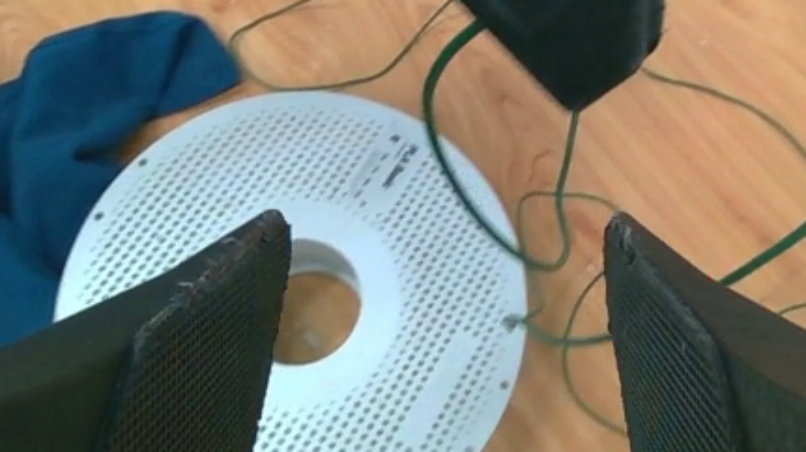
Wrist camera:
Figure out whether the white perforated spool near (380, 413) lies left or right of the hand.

Hmm, left.

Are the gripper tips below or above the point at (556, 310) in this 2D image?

In the 2D image, the gripper tips are above the point at (556, 310).

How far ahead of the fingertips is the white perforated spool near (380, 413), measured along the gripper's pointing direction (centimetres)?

4.2cm more.

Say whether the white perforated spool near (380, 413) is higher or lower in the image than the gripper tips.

The white perforated spool near (380, 413) is lower in the image.

